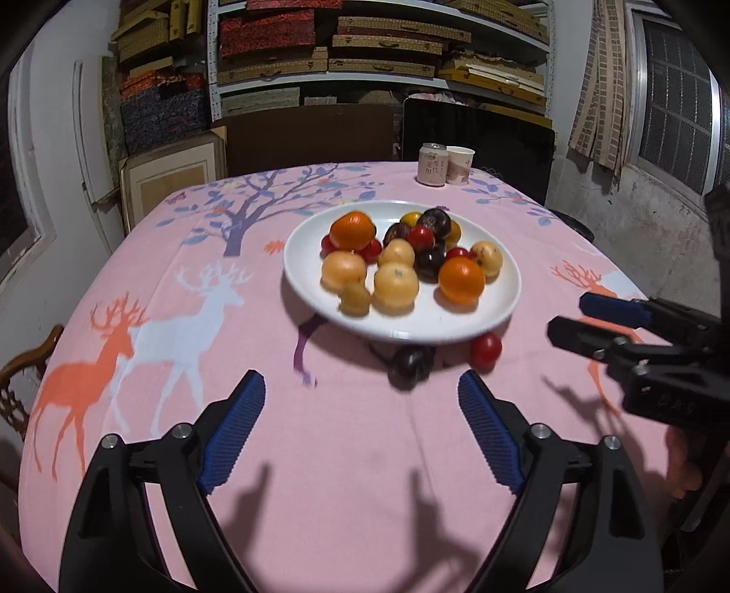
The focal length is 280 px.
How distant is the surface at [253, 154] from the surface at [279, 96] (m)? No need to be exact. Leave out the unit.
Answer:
0.32
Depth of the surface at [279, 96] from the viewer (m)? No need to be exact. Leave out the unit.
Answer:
1.05
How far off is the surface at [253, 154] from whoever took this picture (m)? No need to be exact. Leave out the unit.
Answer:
1.15
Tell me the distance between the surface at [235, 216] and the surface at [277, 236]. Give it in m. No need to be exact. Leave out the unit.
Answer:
0.12
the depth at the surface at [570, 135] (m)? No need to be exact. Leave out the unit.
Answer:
1.09
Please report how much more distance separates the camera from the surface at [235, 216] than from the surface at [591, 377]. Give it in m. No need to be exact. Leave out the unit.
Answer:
0.22
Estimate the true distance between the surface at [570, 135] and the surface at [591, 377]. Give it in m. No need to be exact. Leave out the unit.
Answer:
1.71
